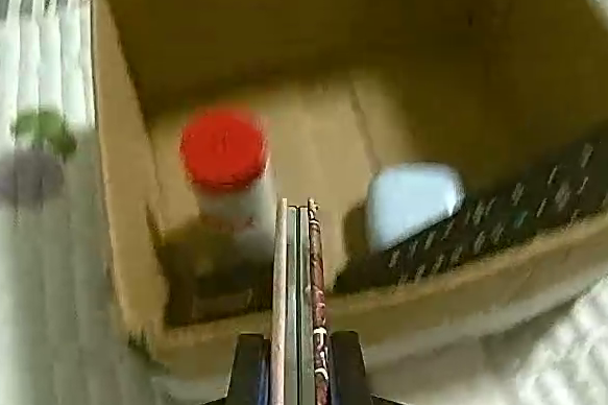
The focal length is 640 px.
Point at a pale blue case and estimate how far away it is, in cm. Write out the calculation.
Location: (415, 198)
Opposite edges: (365, 219), (456, 173)
Size in pixels = sqrt((456 - 365)^2 + (219 - 173)^2) = 102 px
Actual size: about 5.1 cm
Depth = focal length * actual size / size in pixels = 640 * 5.1 / 102 = 32.0 cm
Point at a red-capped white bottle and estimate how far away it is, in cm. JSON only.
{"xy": [225, 170], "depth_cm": 25.7}
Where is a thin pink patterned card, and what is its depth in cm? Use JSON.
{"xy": [299, 310], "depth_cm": 11.2}
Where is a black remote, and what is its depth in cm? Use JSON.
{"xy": [527, 193], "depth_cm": 25.6}
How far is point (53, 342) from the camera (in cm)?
28.2
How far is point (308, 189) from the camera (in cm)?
33.3
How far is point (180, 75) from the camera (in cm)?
35.0
